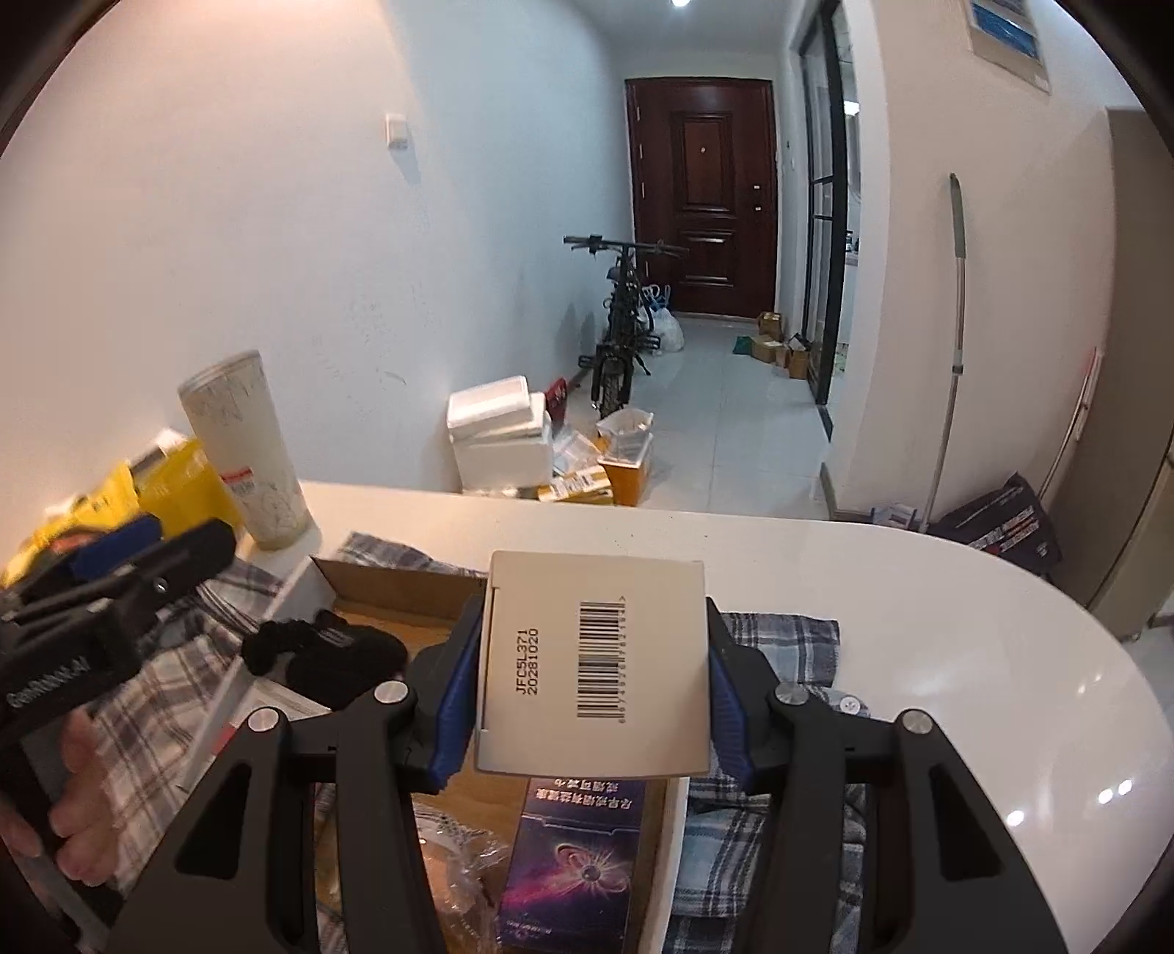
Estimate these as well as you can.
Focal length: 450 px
Depth of the barcode label at pixel <601, 621> from the viewer?

10cm.

The dark bicycle at pixel <613, 362> — depth?

176cm.

Teleop here, how wide is the barcode label at pixel <601, 621> so I can set the jaws?

1cm.

